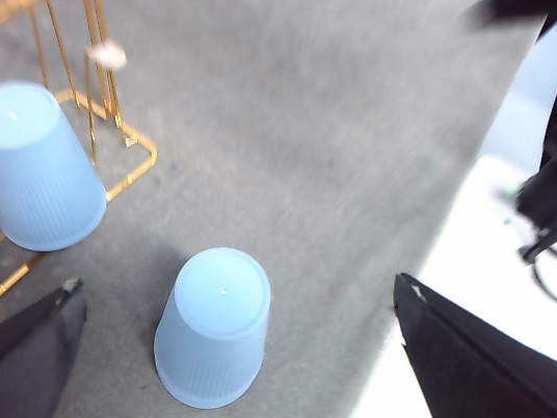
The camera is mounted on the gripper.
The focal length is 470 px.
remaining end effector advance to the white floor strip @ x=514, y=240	317 mm
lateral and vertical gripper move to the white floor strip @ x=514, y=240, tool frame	Right by 272 mm, down by 154 mm
